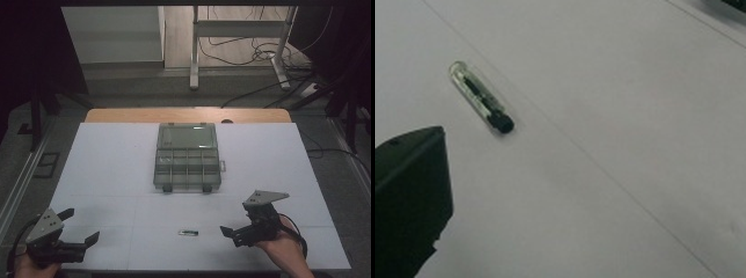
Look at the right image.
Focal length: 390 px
Find the depth of the small vial at <480, 98>. Give it in cm.
It's 20.2 centimeters away.
Is it pixel <689, 235> or pixel <511, 134> that's farther from the camera?
Pixel <511, 134> is the more distant one.
How far does the camera sit from pixel <516, 248> in cm?
Close to 17.2 centimeters.
Find the distance between pixel <455, 173> and the small vial at <480, 98>. Give it in cm.
~3.9 centimeters
Is pixel <611, 163> or is pixel <451, 116> the farther one from the camera?
Pixel <451, 116>, by depth.
